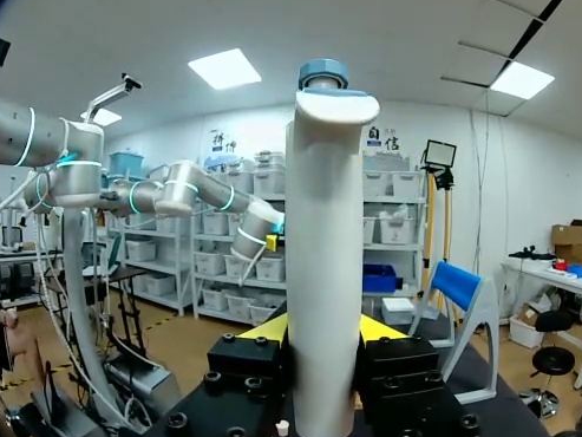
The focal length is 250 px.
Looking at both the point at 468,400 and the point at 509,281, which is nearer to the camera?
the point at 468,400

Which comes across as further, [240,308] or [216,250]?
[216,250]

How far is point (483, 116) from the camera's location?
225.2 centimetres

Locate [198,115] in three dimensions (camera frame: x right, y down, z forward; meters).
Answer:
(-1.393, -1.505, 3.280)

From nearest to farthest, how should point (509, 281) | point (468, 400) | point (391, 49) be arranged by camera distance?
point (468, 400), point (391, 49), point (509, 281)

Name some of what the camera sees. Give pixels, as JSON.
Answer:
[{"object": "pipette", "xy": [322, 246]}]

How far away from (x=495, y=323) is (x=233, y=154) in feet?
10.343

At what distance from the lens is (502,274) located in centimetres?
211.9

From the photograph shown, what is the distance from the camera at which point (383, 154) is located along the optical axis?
2576mm

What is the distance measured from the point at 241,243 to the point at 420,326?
670 mm

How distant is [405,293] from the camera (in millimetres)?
1967

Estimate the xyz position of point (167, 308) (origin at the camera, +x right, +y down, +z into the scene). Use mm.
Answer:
(-1607, 1111, 2737)

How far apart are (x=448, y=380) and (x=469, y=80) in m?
2.701

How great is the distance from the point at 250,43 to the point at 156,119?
231.7 cm

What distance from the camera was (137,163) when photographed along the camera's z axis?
321.8 centimetres

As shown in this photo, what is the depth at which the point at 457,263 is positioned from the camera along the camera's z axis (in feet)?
7.529

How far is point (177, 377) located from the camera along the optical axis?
1405 millimetres

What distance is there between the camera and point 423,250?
6.256 ft
